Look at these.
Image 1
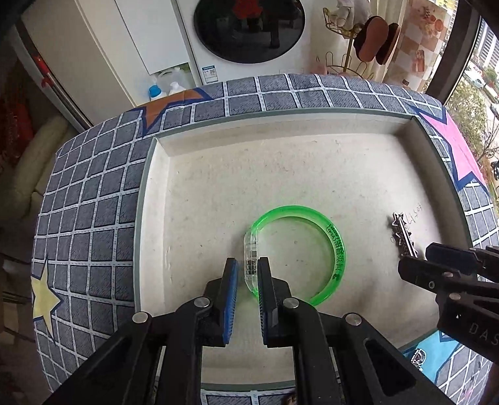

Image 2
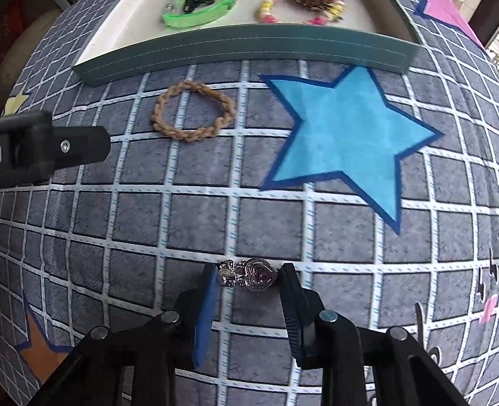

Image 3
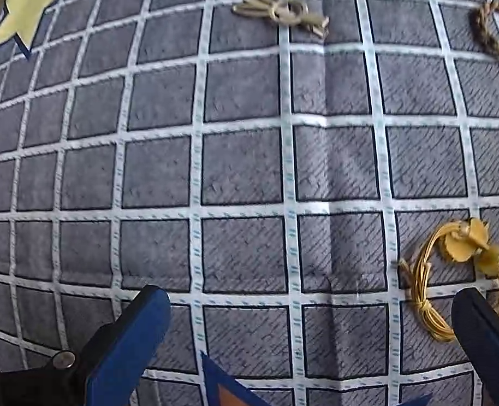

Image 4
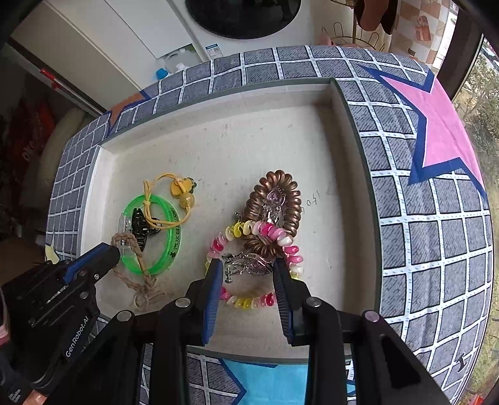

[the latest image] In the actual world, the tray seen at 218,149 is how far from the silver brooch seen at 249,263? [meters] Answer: 0.108
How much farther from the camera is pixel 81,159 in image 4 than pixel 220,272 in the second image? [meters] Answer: 0.156
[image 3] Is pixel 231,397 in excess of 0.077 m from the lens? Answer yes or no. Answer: Yes.
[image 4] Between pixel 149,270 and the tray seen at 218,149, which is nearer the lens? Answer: pixel 149,270
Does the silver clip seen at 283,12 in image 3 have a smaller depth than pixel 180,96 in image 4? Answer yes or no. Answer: Yes.
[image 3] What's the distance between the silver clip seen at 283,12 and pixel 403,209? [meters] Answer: 0.119
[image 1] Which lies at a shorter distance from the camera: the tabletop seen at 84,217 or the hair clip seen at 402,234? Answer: hair clip
